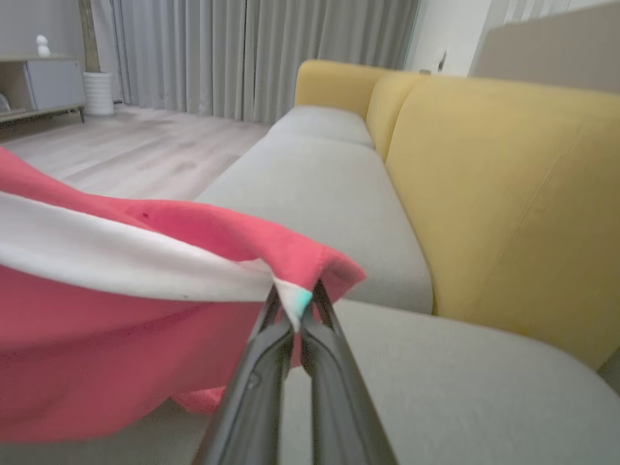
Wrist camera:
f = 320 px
Q1. Give me the range from the camera to the yellow backrest at <526, 194>. In centimeters, please. Don't use digits.
A1. forty-eight centimetres

Q2. Work out how far the point at <378, 164> is from the camera's viewpoint. In centimeters, please. Don't use digits.
A2. one hundred twenty-seven centimetres

Q3. Report the depth value at the point at <525, 424>. In centimeters, please. Don't use digits.
A3. thirty-one centimetres

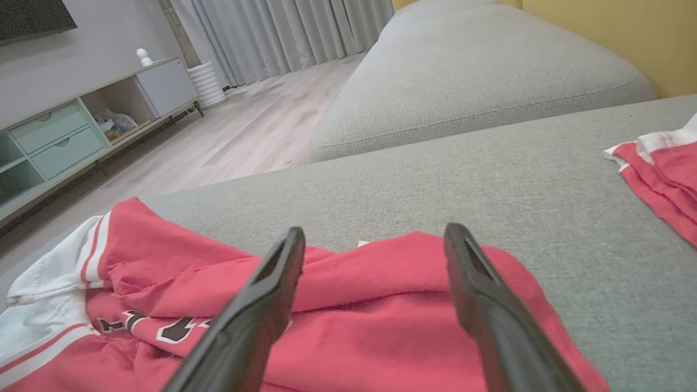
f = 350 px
Q4. Give me the range from the camera to the low media cabinet at <54, 133>. In centimeters, please. Don't use digits.
A4. one hundred ninety-three centimetres

Q5. Work out how far the point at <226, 28> is from the camera's viewpoint. In centimeters, please. Don't use digits.
A5. three hundred sixty-eight centimetres

Q6. Report the depth value at the point at <463, 31>. In centimeters, please. Don't use digits.
A6. eighty-nine centimetres

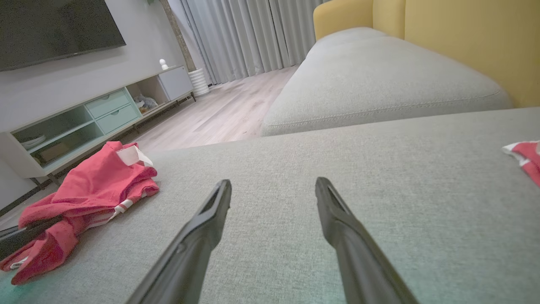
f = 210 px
Q7. Give me the range from the camera to the low cabinet at <63, 127>. In centimeters, please. Don't use digits.
A7. one hundred seventy centimetres

Q8. Work out how far the point at <428, 283> is from the camera's viewpoint. In centimeters, please. Don't use digits.
A8. twelve centimetres

Q9. Report the depth value at the yellow backrest at <464, 42>. In centimeters, please. Don't use digits.
A9. fifty-seven centimetres

